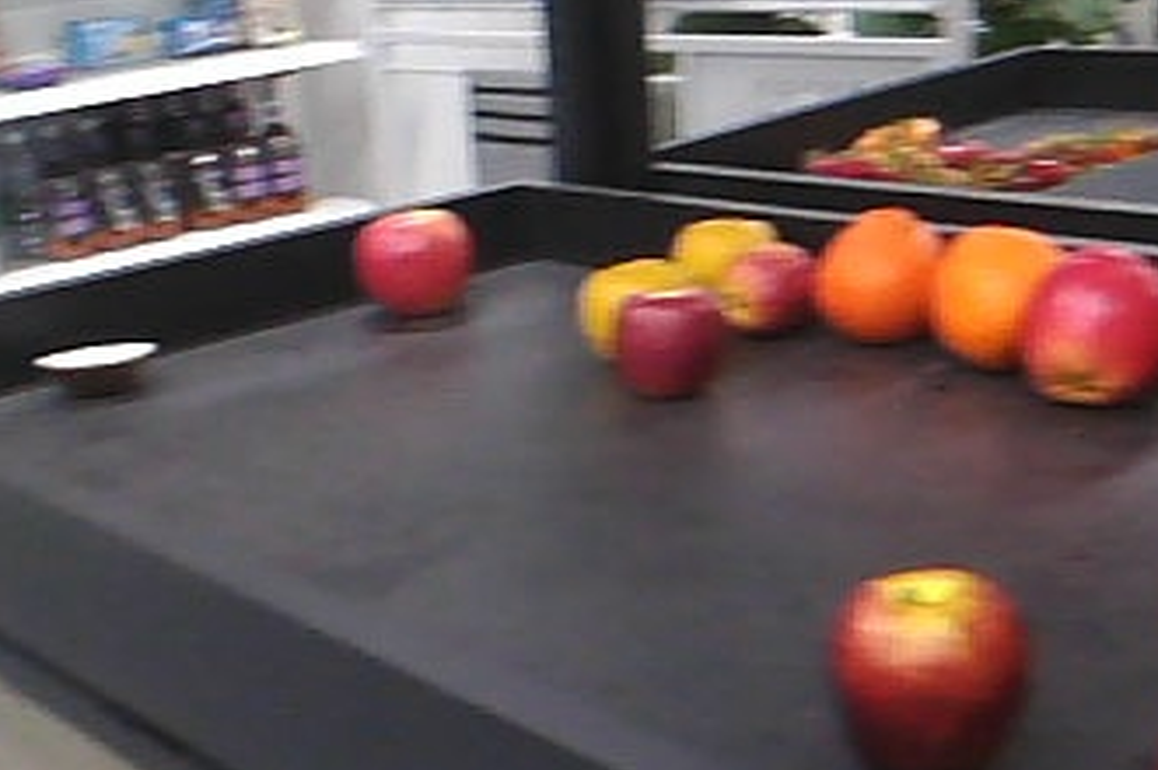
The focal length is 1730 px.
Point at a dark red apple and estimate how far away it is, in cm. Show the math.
Pixel: (414, 253)
Edges: (355, 262), (470, 262)
Size in pixels = 470 − 355 = 115 px
True size ≈ 9.6 cm
Depth = focal length × true size / size in pixels = 1730 × 9.6 / 115 = 144.4 cm
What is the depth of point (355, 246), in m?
1.524
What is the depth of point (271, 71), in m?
3.325
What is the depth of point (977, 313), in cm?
115.2
